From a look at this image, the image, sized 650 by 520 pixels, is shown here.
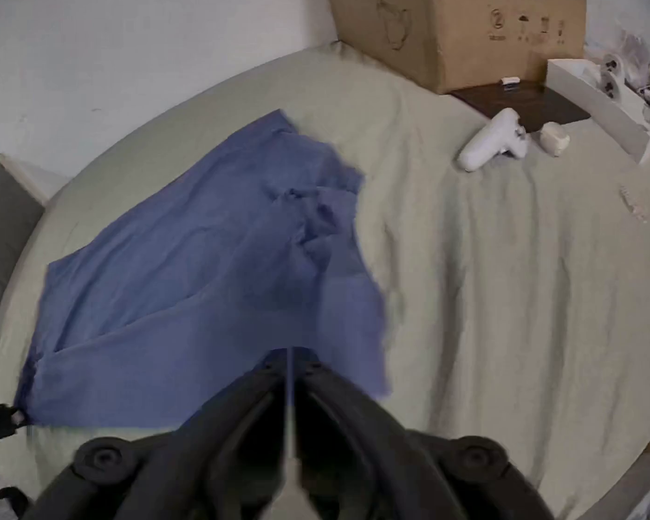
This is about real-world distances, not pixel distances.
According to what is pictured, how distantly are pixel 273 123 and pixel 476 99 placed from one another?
1.225 feet

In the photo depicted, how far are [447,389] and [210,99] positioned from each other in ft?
3.010

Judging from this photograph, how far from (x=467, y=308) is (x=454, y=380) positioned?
0.062 meters

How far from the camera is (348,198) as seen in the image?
299mm

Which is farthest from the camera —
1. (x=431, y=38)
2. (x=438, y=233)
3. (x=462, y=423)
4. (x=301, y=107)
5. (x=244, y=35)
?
(x=244, y=35)

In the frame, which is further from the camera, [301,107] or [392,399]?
[301,107]

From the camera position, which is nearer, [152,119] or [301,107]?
[301,107]

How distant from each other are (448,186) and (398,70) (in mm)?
389

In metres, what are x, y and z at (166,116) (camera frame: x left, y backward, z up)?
(0.565, -0.745, 0.526)

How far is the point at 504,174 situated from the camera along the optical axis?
27.0 cm

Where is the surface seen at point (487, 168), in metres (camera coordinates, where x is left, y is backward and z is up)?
(-0.208, -0.282, 0.109)

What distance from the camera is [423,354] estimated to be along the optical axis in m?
0.203

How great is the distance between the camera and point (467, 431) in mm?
159

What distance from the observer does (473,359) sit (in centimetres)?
18.7

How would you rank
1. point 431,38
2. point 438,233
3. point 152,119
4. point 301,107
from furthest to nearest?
1. point 152,119
2. point 301,107
3. point 431,38
4. point 438,233

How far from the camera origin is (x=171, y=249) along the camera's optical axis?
1.074 feet

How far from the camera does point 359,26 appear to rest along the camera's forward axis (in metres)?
0.534

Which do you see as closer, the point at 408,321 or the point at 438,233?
the point at 408,321

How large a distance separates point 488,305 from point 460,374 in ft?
0.212

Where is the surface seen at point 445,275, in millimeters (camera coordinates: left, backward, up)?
(-113, -232, -15)

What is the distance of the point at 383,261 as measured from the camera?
25.5 cm

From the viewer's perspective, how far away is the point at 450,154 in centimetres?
30.9

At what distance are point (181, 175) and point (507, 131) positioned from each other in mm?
530
